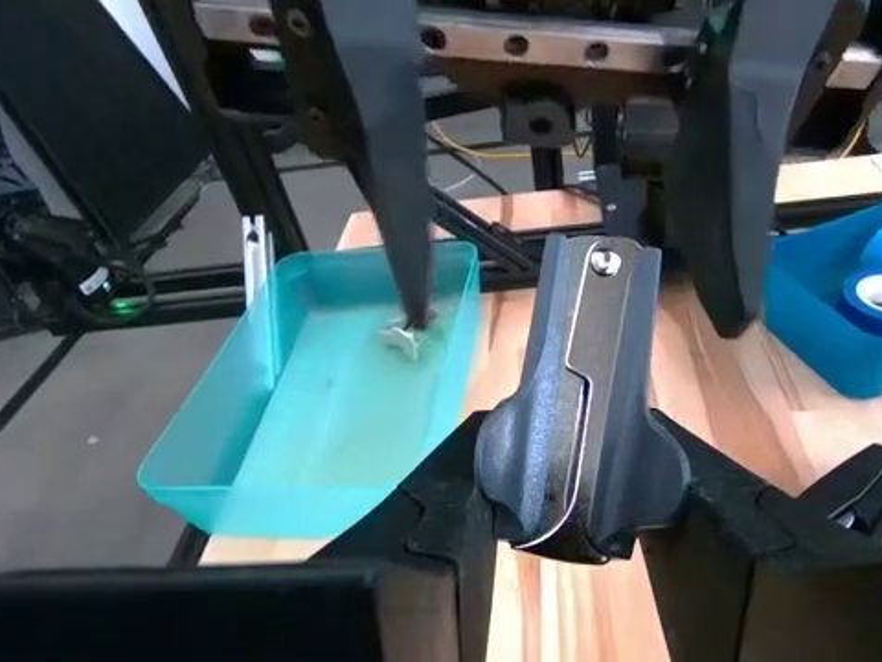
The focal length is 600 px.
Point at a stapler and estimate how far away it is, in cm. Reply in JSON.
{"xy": [585, 398], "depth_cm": 9.2}
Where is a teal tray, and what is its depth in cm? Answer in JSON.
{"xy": [311, 398], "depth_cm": 49.9}
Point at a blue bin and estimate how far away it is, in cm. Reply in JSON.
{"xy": [870, 350], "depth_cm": 38.4}
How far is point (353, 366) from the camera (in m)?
0.522
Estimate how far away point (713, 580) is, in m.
0.068
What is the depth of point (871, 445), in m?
0.355
